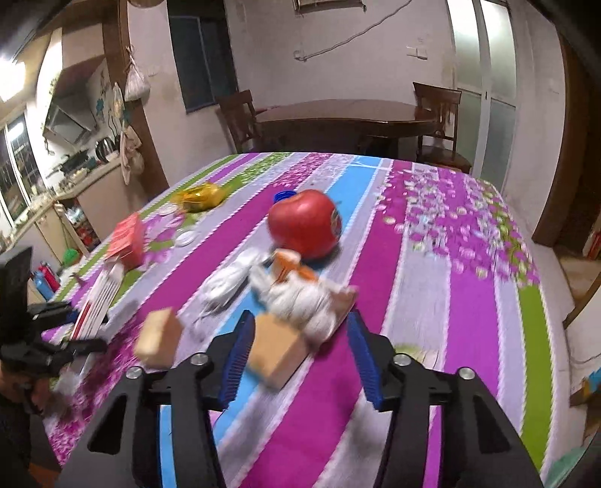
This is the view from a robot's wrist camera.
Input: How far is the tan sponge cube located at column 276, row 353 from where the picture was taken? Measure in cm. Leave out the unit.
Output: 13.9
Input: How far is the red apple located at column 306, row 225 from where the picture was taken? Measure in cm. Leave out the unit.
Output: 20.7
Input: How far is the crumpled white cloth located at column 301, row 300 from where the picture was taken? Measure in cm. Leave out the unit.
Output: 15.1
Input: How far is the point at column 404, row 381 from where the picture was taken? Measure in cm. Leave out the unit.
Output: 6.2
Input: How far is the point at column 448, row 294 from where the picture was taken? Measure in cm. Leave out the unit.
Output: 18.6
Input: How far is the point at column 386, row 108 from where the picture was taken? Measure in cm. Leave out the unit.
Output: 106.9
